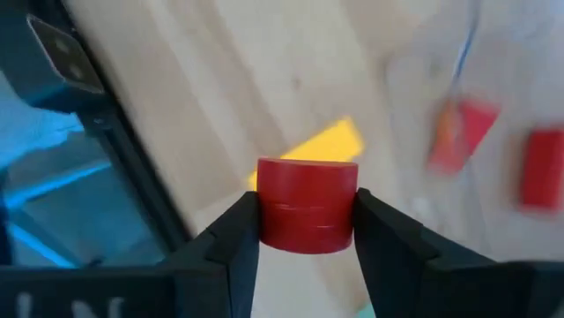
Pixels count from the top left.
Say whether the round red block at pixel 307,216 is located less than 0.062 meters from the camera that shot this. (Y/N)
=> N
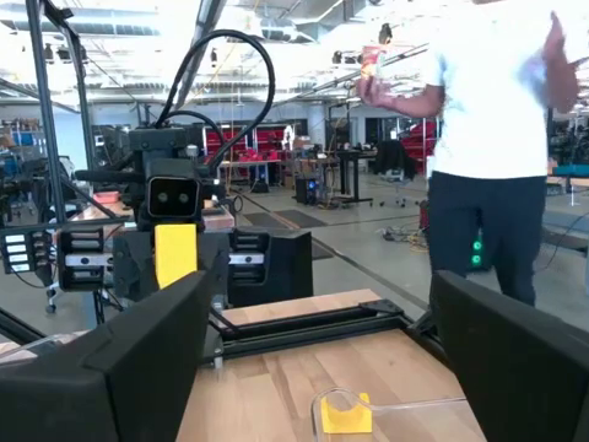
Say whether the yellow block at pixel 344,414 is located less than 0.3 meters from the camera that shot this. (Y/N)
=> N
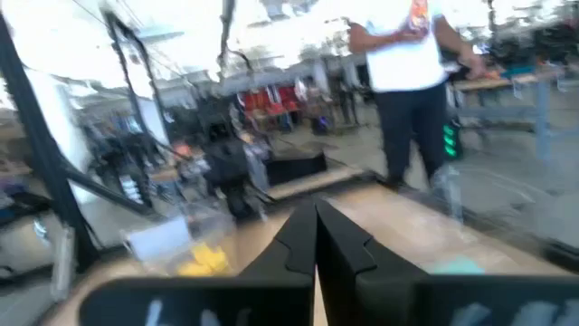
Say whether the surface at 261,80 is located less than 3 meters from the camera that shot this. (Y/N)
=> N
